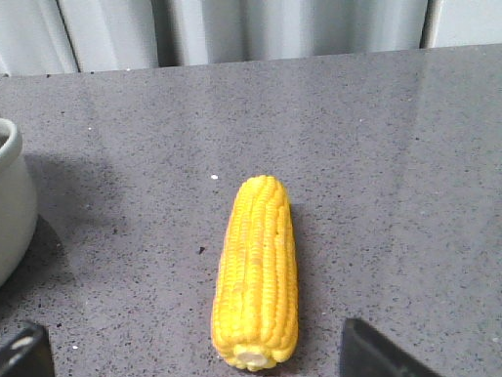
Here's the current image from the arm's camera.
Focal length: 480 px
The corn at [255, 302] sits 27.5 cm from the camera.
The corn at [255, 302] has a width of 4.9 cm.
